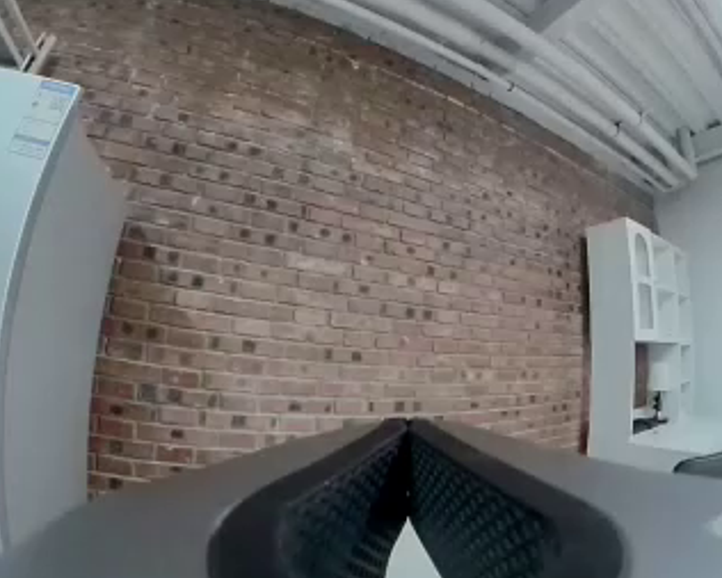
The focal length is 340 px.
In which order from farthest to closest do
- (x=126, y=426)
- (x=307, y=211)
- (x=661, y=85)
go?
(x=661, y=85) → (x=307, y=211) → (x=126, y=426)

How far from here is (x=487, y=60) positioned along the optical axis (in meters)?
1.371

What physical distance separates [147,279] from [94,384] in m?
0.344

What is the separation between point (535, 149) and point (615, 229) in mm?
631

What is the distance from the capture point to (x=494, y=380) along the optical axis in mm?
1400

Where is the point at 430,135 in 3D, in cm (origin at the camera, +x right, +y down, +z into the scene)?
(30.1, -68.0, 141.1)

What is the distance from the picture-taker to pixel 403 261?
4.244 ft

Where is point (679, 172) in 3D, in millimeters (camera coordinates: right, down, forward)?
(2382, -841, 1859)

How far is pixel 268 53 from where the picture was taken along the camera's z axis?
116.6 centimetres

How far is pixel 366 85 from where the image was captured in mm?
1316

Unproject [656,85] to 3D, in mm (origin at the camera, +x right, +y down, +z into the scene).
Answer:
(1940, -1330, 1554)

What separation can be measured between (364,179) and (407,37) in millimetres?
678

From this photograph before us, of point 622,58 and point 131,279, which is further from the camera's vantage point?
point 622,58

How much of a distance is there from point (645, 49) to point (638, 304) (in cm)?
153.6

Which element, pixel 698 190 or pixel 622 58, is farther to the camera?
pixel 698 190

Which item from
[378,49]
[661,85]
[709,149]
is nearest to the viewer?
[378,49]

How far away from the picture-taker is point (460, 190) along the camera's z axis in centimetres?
143.5

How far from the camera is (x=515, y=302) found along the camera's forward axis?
1.488 metres

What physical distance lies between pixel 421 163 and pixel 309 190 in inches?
20.10

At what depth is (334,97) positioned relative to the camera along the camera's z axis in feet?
4.120

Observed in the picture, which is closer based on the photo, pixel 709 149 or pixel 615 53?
pixel 615 53

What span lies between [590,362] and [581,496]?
2.060m

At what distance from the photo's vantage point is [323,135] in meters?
1.223
